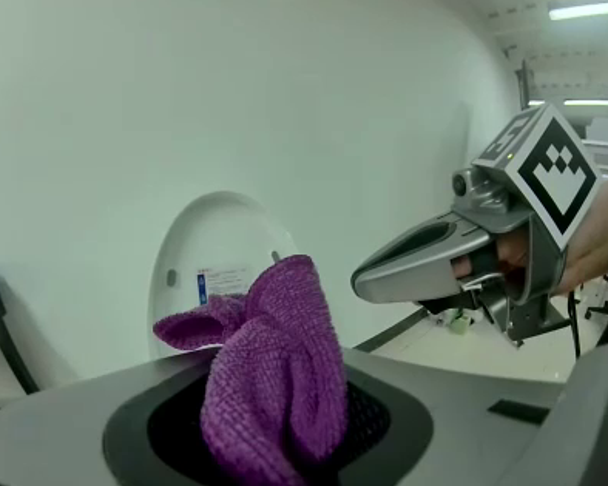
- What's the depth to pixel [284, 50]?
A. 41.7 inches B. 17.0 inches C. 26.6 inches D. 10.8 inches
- C
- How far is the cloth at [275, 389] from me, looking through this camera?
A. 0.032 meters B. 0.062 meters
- B
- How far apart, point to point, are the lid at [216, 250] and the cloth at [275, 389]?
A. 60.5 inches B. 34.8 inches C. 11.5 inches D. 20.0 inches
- D
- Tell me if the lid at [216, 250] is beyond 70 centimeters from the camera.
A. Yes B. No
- B
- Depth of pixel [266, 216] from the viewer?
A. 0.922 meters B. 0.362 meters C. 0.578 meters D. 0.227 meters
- C
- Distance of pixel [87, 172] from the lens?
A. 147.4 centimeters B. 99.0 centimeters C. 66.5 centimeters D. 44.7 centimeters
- D
